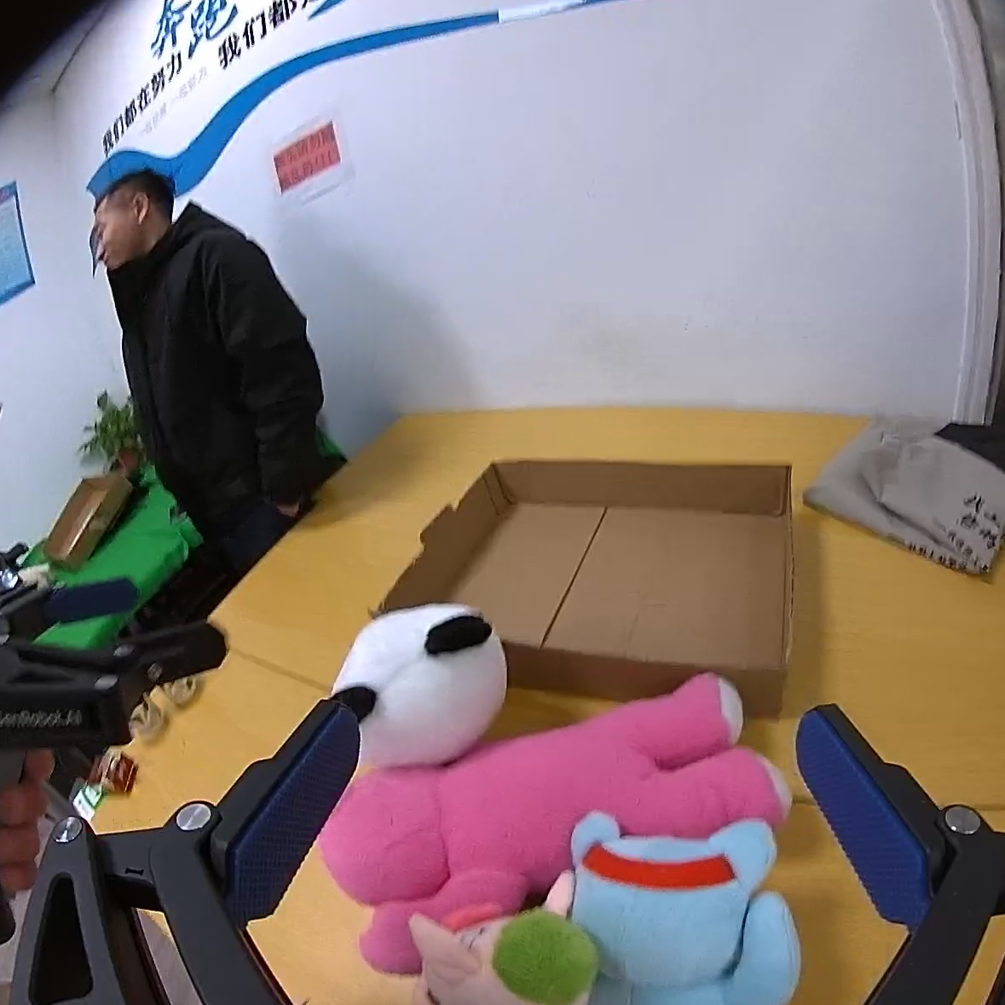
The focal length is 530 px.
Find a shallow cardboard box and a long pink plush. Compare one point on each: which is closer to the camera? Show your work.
Shallow cardboard box: pixel (616, 580), depth ≈ 65.8 cm
Long pink plush: pixel (432, 842), depth ≈ 32.4 cm
Depths: 32.4 < 65.8
Closer: long pink plush
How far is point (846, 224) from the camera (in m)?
0.72
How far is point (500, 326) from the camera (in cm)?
107.7
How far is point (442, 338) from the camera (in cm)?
113.8
